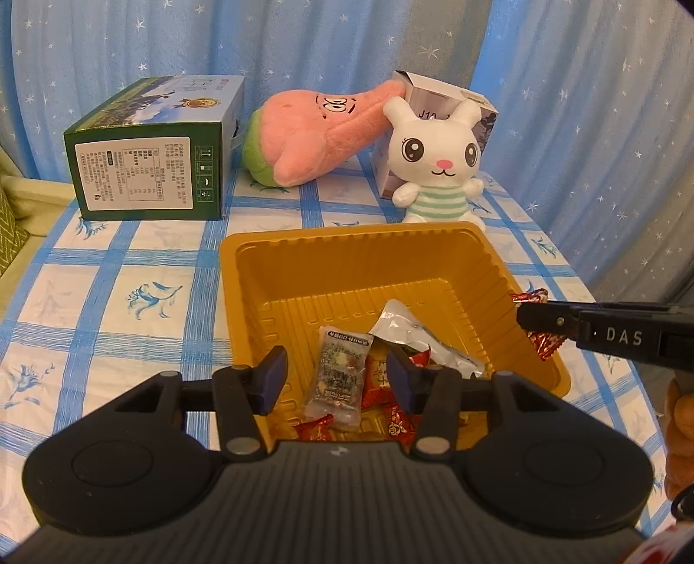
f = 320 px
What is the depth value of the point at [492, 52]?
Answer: around 49.3 centimeters
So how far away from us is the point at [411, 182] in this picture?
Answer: around 38.7 centimeters
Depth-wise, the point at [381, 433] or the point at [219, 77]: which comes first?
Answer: the point at [381, 433]
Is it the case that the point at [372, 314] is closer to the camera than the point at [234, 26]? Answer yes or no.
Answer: yes
